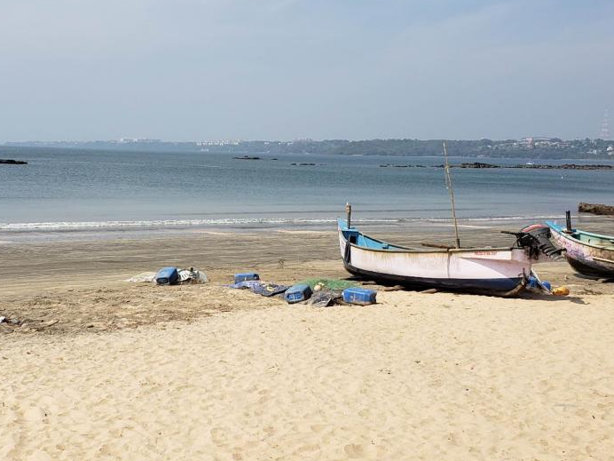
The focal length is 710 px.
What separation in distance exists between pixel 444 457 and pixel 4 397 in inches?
180

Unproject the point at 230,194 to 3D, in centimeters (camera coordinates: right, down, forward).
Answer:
(-536, -249, 4920)

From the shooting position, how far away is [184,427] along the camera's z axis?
659 centimetres

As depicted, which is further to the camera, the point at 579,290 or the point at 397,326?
the point at 579,290

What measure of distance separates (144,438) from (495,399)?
12.2 feet

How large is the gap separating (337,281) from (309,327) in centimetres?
411

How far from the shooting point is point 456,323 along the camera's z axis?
11.3 meters

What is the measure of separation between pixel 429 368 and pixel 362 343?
55.3 inches

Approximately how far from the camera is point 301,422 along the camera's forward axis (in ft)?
22.3

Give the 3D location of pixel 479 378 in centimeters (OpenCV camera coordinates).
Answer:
(202, 175, 834)

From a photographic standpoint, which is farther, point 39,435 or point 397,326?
point 397,326

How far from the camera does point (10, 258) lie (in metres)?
18.6

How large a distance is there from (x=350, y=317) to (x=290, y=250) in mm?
10534

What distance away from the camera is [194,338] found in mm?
10088

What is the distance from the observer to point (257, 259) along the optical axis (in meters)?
19.8

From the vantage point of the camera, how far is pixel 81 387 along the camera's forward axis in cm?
772

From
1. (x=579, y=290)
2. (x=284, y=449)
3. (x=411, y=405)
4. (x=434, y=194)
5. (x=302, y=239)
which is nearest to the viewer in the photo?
(x=284, y=449)

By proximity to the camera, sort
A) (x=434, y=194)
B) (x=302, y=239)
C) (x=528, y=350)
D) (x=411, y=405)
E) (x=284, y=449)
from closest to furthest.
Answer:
(x=284, y=449) < (x=411, y=405) < (x=528, y=350) < (x=302, y=239) < (x=434, y=194)

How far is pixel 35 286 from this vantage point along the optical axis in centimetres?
1496

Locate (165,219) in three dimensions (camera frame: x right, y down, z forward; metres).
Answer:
(-6.18, -0.45, 30.65)

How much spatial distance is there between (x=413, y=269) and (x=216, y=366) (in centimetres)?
703

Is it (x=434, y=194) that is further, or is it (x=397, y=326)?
(x=434, y=194)

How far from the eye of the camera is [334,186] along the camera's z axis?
65076mm
